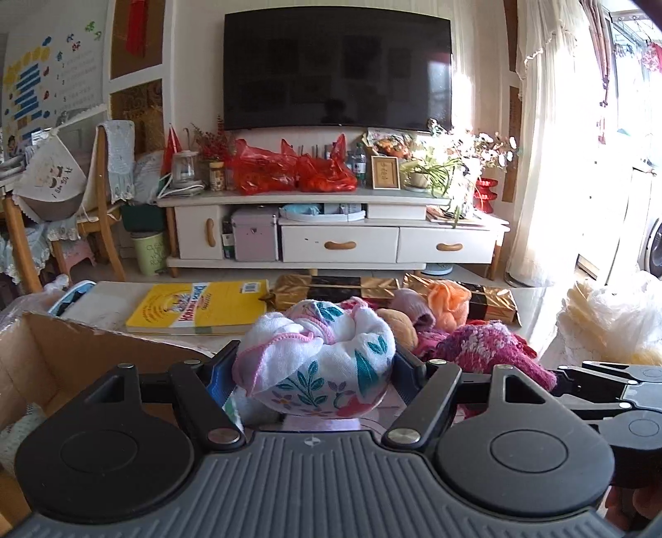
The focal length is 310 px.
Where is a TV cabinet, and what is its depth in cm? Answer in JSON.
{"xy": [339, 239], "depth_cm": 144.2}
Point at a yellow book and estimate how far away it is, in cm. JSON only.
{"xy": [199, 306], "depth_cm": 50.0}
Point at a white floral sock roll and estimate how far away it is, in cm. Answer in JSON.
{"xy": [319, 364], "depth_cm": 10.7}
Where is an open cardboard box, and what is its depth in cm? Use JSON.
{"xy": [62, 356], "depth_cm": 27.7}
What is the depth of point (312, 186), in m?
1.385
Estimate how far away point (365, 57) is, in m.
1.291
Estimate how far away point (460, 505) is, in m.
0.042
